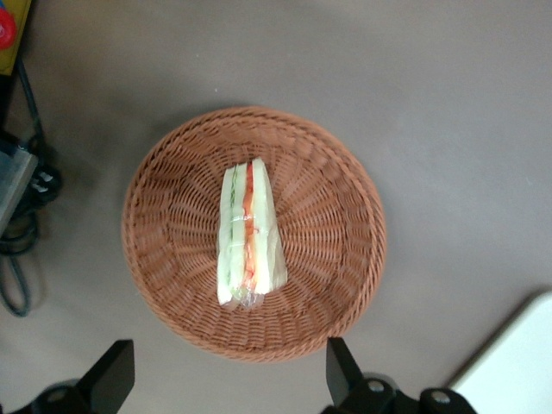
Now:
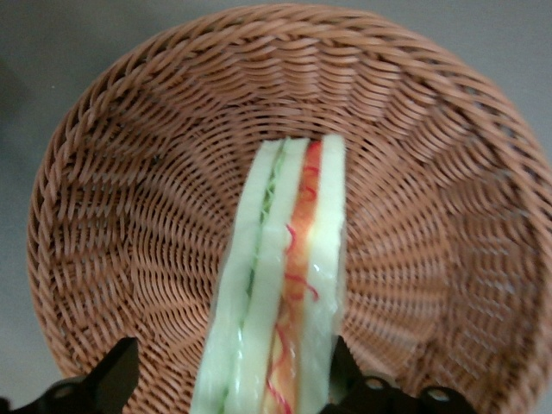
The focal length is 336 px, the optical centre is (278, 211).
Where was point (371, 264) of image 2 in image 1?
[299, 217]
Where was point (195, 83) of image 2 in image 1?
[186, 150]
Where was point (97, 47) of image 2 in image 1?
[131, 141]
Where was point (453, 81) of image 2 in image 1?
[297, 126]
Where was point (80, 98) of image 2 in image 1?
[136, 172]
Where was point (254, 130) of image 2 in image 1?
[221, 164]
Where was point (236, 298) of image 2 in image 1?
[226, 240]
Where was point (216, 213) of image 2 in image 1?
[213, 211]
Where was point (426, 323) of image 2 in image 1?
[336, 241]
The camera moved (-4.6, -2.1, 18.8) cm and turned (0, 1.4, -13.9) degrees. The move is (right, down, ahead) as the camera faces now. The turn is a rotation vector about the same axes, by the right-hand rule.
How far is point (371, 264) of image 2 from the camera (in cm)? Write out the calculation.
Match in image 1: (299, 217)
Lens distortion: small
Corrected for the turn = (299, 217) rotated by (0, -1.4, 13.9) degrees = (289, 221)
Disparity in x = 289 − 371 = -82 px
Pixels from centre = 289 − 278 = 11 px
Depth = (focal length × move right − pixels from centre × move ahead) ÷ disparity = (336 × (-4.6) − 11 × 18.8) ÷ (-82) = (-1545.6 − 206.8) ÷ (-82) = -1752.4 ÷ (-82) = 21.4 cm
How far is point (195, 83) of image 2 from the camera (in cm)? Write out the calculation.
Match in image 1: (186, 150)
Lens distortion: small
Corrected for the turn = (186, 150) rotated by (0, -1.4, 13.9) degrees = (195, 128)
Disparity in y = 128 − 83 = 45 px
Pixels from centre = 128 − 211 = -83 px
Depth = (focal length × move down − pixels from centre × move ahead) ÷ disparity = (336 × (-2.1) − (-83) × 18.8) ÷ 45 = (-705.6 − (-1560.4)) ÷ 45 = 854.8 ÷ 45 = 19.0 cm
